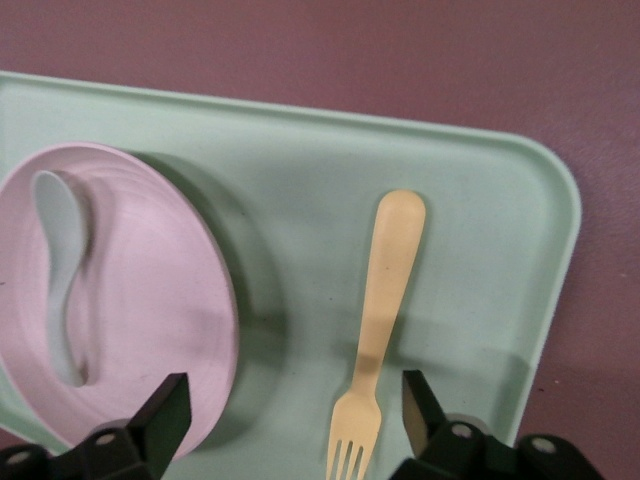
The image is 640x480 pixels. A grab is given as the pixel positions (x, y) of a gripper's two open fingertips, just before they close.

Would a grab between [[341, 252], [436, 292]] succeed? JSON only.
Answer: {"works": true}

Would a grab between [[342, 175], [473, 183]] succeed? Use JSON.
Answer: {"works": false, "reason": "slips"}

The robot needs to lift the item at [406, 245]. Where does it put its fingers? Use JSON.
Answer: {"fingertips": [[344, 289], [423, 310]]}

